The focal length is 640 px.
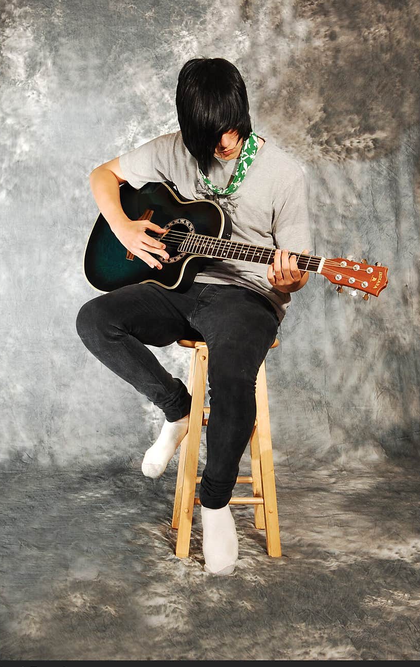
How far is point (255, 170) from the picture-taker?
204cm

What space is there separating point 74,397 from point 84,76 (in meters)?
1.46

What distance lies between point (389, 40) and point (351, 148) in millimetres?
506

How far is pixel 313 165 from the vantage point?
290 cm

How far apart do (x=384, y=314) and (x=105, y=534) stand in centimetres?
159

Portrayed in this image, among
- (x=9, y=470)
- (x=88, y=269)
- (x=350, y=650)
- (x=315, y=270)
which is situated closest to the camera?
(x=350, y=650)

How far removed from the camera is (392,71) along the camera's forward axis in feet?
9.45

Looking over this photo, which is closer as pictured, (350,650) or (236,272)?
(350,650)

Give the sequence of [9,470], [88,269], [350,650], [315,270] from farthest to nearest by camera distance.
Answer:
[9,470]
[88,269]
[315,270]
[350,650]

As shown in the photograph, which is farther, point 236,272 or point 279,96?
point 279,96

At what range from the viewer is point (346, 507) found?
7.81 feet

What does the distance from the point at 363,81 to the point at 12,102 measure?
1.59 meters

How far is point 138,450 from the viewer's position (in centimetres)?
290

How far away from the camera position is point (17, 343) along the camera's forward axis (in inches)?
115

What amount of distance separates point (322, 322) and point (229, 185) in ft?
3.65

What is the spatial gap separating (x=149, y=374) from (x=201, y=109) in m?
0.80

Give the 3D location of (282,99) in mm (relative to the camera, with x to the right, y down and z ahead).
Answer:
(330, -1063, 2898)

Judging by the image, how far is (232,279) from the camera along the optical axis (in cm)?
207

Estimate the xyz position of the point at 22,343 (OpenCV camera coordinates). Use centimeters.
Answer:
(-86, 5, 292)

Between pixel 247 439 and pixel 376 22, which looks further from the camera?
pixel 376 22

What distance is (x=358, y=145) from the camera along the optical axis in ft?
9.51

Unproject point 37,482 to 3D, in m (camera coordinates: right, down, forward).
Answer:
(-0.72, 0.62, 2.64)
